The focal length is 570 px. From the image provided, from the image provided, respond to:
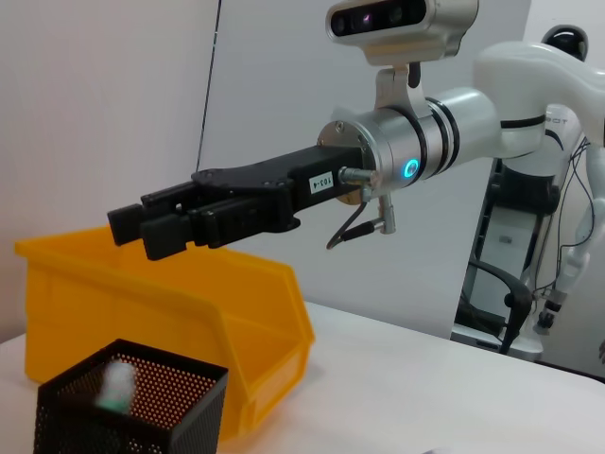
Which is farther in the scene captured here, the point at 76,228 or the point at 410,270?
the point at 410,270

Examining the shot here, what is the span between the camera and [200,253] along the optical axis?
539mm

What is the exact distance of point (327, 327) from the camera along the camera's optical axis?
28.45 inches

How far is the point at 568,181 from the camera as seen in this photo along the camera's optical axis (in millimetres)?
2381

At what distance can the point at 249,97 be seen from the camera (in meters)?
0.811

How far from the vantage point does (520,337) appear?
7.840 feet

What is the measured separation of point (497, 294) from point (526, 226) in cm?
31.7

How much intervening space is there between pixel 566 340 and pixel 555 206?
843mm

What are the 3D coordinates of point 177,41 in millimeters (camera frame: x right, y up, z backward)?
(-149, 237, -729)

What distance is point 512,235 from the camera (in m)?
2.388

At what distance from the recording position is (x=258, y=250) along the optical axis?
843mm

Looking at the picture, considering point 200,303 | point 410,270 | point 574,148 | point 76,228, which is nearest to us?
point 200,303

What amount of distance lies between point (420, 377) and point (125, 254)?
33.5cm

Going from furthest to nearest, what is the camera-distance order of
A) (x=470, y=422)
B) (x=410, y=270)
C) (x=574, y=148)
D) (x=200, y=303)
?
(x=574, y=148)
(x=410, y=270)
(x=470, y=422)
(x=200, y=303)

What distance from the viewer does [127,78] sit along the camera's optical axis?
2.135ft

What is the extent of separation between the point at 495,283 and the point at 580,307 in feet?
1.858

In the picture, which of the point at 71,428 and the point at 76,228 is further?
the point at 76,228

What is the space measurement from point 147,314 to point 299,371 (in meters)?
0.153

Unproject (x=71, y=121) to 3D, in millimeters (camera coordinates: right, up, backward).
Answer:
(-226, 109, -585)

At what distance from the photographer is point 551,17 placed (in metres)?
2.439

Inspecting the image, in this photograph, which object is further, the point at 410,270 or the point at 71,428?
the point at 410,270

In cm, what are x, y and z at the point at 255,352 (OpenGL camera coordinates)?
(-3.7, -11.3, -52.8)

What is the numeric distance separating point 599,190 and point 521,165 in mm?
285
